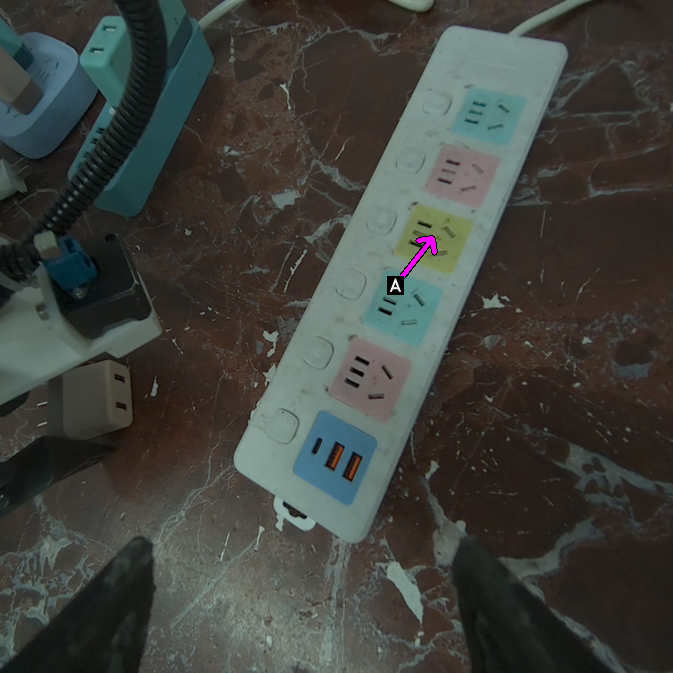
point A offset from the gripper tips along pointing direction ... 16 cm.
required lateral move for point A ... Right.
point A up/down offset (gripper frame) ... Up by 4 cm.
